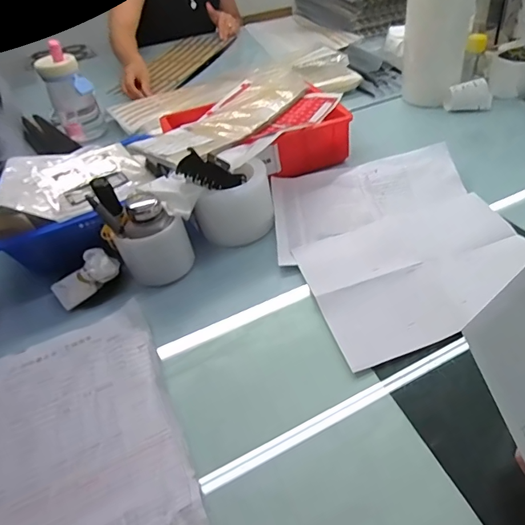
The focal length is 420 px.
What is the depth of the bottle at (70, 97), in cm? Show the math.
Edge pixels: (48, 41), (91, 141)
Real span ~ 22.2 cm
Span in pixels = sqrt((91 - 48)**2 + (141 - 41)**2) = 109 px
Distance = focal length * real span / span in pixels = 420 * 22.2 / 109 = 85.5 cm
